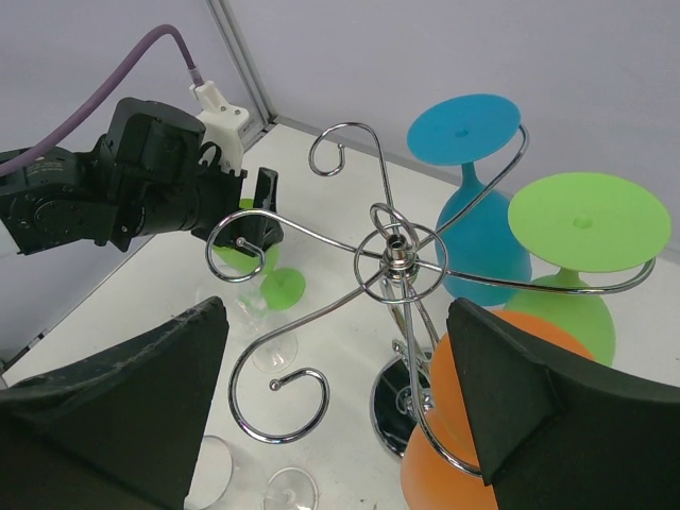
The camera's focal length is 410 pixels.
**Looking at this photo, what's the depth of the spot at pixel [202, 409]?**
0.123 m

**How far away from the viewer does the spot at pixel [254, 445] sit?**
0.525 m

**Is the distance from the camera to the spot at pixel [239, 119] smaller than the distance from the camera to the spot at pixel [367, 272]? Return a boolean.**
true

